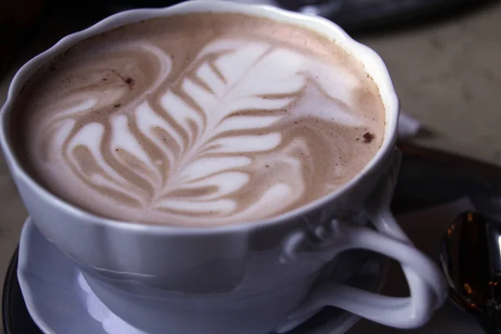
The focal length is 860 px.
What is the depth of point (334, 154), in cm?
21.3
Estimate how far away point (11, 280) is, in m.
0.239
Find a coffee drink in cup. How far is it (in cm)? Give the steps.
Pixel: (199, 120)
Edges: (11, 128), (384, 113)
Apparent span = sqrt((384 - 11)^2 + (128 - 113)^2) = 373 px
Real span ≈ 9.8 cm
Distance from the camera = focal length * real span / apparent span = 860 * 9.8 / 373 = 22.6 cm
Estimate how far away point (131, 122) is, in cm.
22.4
